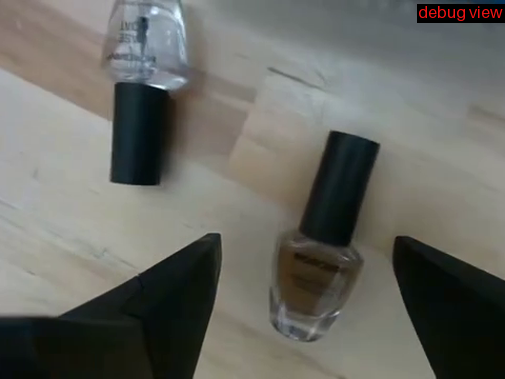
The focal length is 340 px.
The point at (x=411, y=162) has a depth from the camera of 10.4 cm.
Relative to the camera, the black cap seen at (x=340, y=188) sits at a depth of 9.6 cm.
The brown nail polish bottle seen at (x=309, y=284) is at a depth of 10.0 cm.
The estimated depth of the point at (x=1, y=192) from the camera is 13.6 cm.
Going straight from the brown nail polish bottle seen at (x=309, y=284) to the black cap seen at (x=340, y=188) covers 3.0 cm.
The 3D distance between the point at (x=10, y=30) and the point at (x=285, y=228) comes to 12.2 cm.
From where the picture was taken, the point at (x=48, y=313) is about 13.7 cm away.
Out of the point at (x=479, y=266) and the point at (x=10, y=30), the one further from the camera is the point at (x=10, y=30).
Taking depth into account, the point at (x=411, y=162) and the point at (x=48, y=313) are 14.5 cm apart.
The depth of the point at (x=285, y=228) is 11.4 cm.
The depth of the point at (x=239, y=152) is 11.5 cm.
